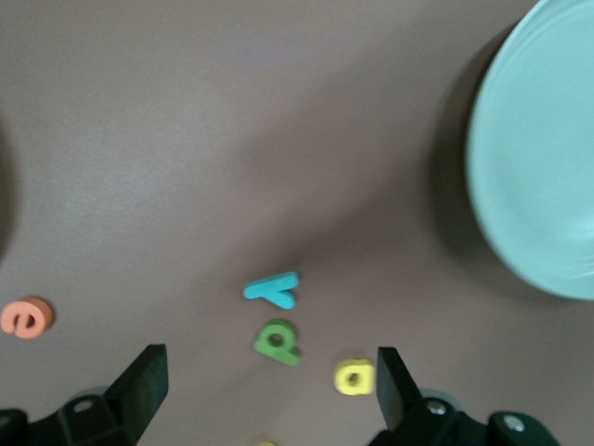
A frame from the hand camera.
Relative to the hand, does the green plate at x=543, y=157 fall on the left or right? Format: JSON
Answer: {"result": "right"}
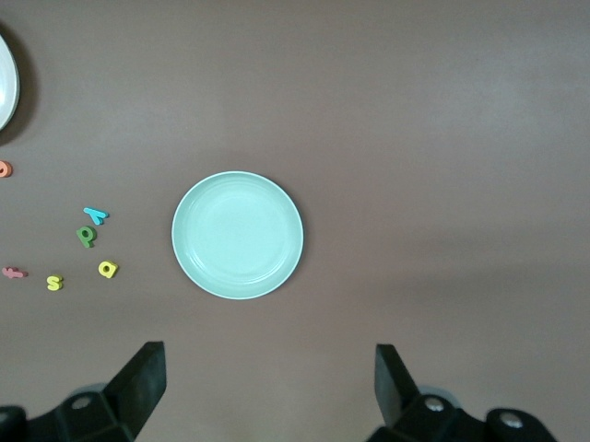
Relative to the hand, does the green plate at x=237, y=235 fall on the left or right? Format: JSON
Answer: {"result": "left"}
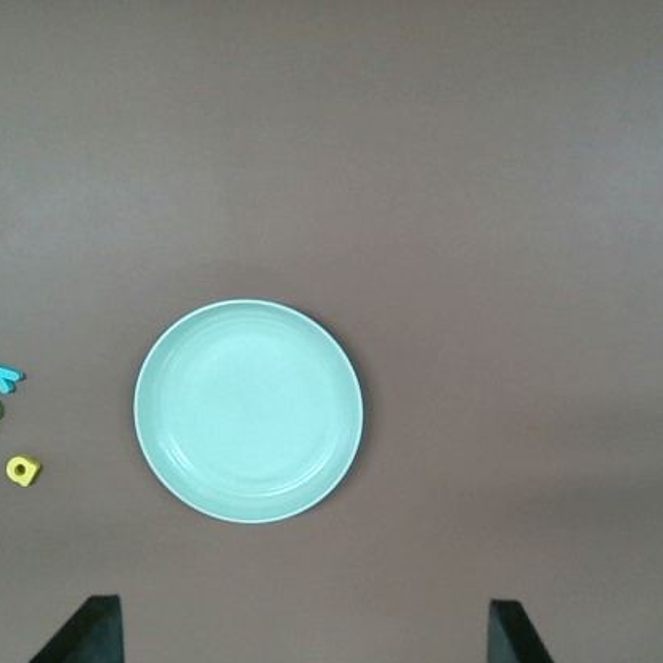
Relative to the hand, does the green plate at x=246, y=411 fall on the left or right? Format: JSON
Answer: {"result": "left"}
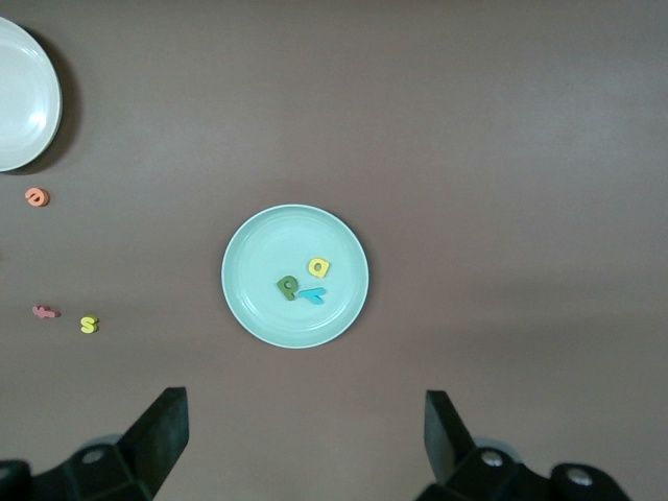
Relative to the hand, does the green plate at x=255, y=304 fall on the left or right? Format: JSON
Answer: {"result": "left"}
